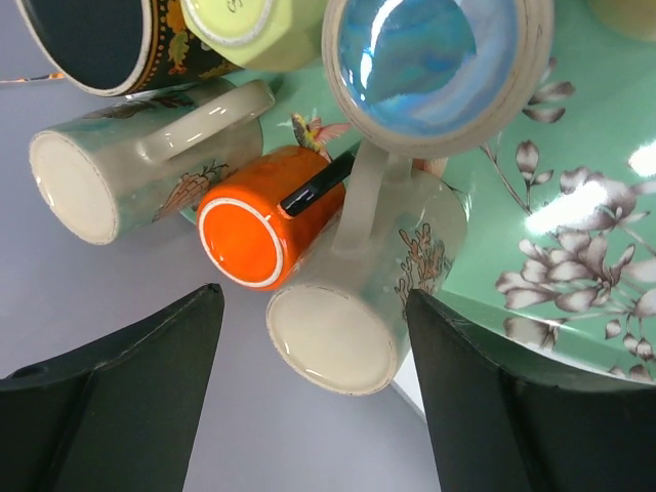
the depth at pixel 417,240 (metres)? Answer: 0.228 metres.
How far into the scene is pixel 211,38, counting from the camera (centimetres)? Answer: 17.9 centimetres.
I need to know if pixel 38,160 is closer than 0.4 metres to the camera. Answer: Yes.
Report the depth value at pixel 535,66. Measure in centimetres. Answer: 13.4 centimetres.
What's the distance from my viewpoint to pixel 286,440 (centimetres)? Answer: 35.9 centimetres.
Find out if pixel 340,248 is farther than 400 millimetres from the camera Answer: No.
